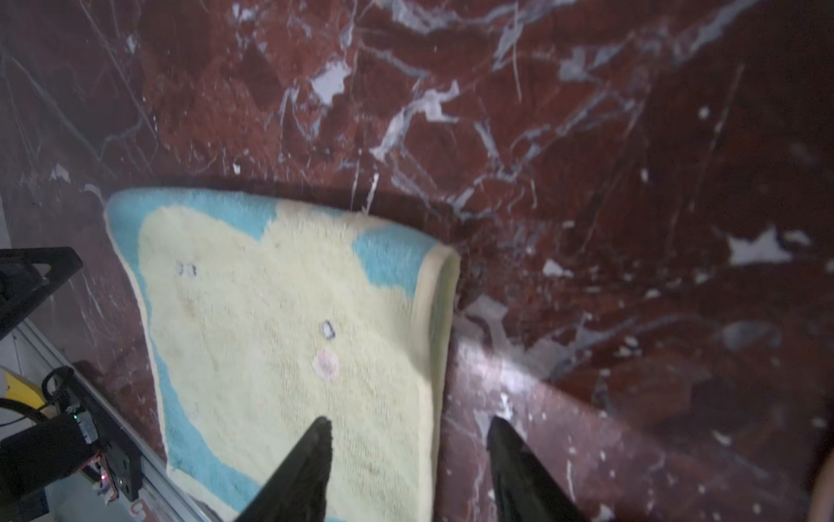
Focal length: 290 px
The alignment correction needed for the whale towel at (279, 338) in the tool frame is 7.1 cm to the left and 2.5 cm down.
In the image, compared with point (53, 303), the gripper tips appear lower.
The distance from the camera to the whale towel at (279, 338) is 16.9 cm.
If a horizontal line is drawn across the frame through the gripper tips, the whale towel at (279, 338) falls above it.
